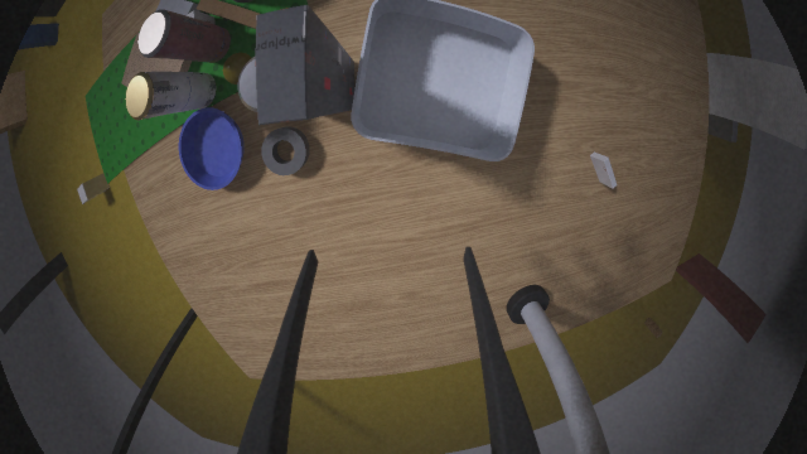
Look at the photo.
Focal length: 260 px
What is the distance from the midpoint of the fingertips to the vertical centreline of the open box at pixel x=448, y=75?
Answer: roughly 13.2 cm
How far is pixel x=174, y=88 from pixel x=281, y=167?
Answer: roughly 17.7 cm
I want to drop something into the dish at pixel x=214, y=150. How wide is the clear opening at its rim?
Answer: roughly 11.0 cm
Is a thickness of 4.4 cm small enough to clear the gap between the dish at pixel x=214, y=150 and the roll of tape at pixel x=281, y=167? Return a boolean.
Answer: false
